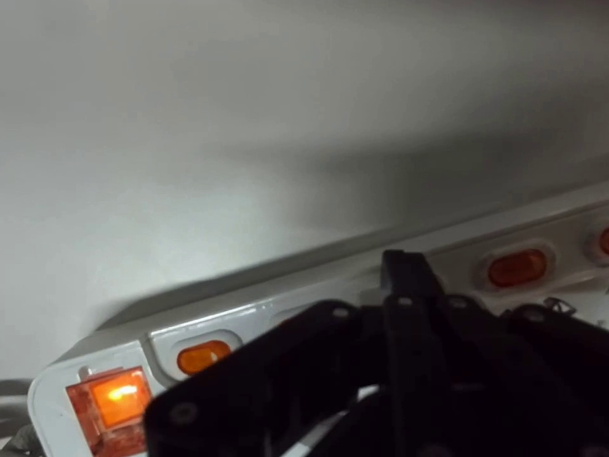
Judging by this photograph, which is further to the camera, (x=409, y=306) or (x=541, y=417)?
(x=409, y=306)

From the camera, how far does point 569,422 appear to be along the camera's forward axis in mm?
74

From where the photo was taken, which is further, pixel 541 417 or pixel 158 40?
pixel 158 40

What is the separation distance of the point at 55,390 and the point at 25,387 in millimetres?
55

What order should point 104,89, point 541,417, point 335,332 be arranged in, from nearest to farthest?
point 541,417 → point 335,332 → point 104,89

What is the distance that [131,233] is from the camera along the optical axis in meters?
0.21

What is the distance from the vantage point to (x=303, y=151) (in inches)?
7.84

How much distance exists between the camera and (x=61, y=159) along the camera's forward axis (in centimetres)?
20.6

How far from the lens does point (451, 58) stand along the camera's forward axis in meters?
0.19

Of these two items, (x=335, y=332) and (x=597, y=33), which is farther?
(x=597, y=33)

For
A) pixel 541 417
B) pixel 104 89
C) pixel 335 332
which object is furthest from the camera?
pixel 104 89

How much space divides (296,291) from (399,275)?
0.156 ft

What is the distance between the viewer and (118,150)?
0.20 metres

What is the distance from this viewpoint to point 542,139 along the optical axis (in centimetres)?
19.2

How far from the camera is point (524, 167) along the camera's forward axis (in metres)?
0.20

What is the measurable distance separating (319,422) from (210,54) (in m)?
0.15

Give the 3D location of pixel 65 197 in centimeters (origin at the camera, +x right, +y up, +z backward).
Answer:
(-10.5, 1.4, -20.9)

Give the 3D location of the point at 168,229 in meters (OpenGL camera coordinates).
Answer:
(-0.060, 0.000, -0.208)

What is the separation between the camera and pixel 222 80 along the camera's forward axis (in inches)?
7.75

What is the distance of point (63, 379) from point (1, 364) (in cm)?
6.4

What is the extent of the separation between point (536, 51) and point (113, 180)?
0.19m

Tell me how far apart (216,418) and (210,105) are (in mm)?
144

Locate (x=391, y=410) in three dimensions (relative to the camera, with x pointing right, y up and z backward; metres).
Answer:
(0.015, -0.032, -0.080)
